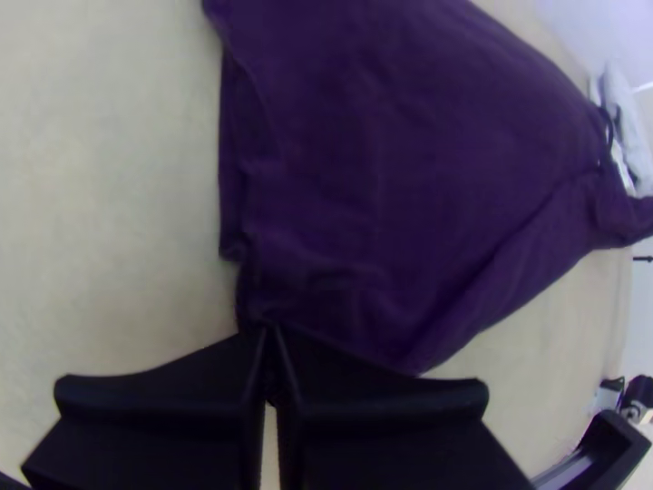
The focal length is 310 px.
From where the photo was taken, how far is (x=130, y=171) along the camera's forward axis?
10.5 cm

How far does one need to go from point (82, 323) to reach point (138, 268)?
3.4 centimetres

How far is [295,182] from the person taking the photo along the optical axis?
12.5cm

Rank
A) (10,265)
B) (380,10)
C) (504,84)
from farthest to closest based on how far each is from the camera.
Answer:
(504,84), (380,10), (10,265)

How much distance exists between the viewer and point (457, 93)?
0.543 feet

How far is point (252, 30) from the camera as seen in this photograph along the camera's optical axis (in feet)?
0.387

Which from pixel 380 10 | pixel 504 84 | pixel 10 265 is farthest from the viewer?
pixel 504 84

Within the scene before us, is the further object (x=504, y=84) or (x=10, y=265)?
(x=504, y=84)

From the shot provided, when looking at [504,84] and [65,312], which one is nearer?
[65,312]

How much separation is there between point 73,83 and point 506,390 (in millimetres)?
337

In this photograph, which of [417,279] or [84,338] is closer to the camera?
[84,338]

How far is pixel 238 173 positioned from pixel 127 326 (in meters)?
0.076

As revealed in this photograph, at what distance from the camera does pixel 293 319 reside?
0.405 feet

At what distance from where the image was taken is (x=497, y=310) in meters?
0.168

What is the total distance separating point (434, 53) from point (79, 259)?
217 mm

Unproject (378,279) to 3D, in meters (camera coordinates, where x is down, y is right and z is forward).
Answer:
(0.016, 0.024, 0.140)

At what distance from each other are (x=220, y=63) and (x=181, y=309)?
11.1cm

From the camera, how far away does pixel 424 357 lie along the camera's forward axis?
14.6 centimetres

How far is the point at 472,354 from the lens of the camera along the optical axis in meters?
0.179

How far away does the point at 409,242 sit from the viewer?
0.486ft

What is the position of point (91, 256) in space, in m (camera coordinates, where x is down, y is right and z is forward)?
(0.004, -0.091, 0.097)

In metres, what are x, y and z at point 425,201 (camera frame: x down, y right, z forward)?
(-0.021, 0.051, 0.152)

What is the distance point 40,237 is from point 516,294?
0.259 meters
